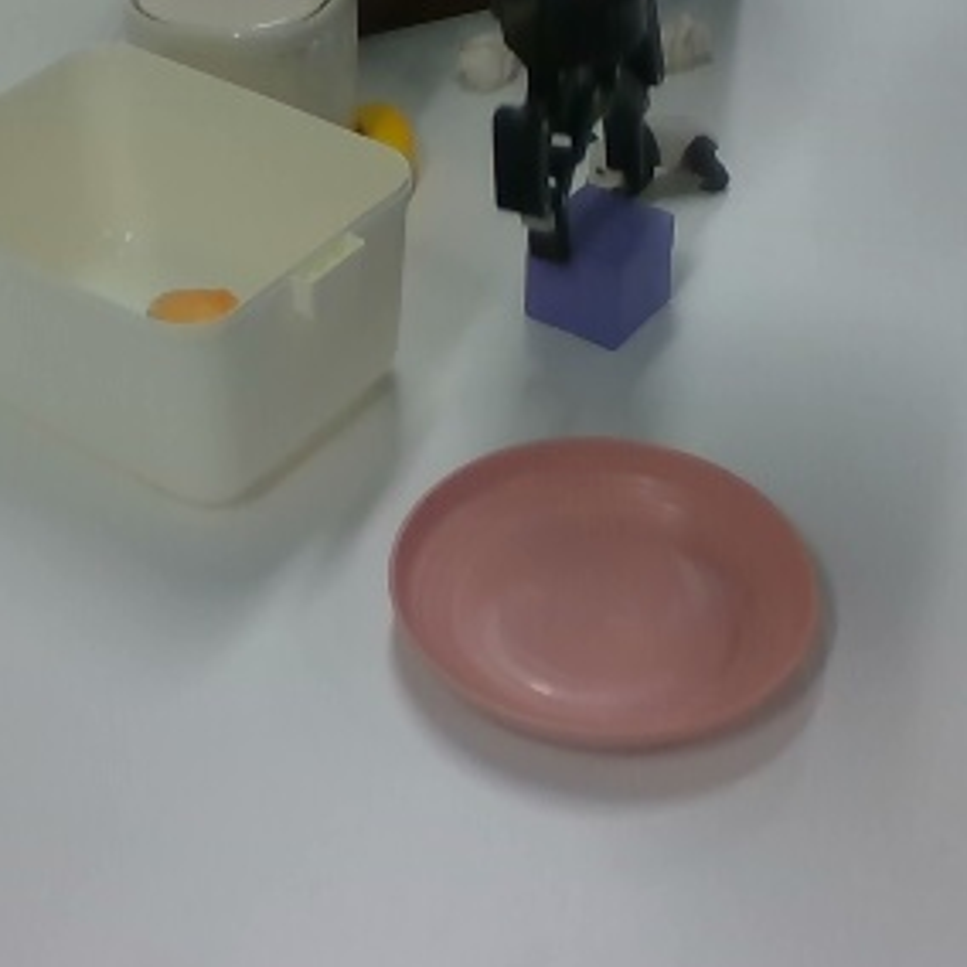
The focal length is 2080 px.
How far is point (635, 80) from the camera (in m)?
1.117
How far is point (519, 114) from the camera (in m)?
1.048
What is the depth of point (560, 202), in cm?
108.4
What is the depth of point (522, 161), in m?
1.057
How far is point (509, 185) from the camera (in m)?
1.075
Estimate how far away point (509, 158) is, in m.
1.061
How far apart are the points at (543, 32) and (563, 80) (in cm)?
3.0
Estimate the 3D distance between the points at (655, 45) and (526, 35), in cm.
12.0
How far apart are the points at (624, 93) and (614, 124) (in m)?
0.043
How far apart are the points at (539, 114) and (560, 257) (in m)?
0.100
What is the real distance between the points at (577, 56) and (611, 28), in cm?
2.2
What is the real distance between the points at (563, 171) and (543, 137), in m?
0.036
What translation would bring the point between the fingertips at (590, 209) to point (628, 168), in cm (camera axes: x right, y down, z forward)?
2.5, -2.4, 2.4
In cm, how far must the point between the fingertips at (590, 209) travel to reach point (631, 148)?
4.5
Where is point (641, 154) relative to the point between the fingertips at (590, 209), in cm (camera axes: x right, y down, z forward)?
3.1, -3.1, 1.5
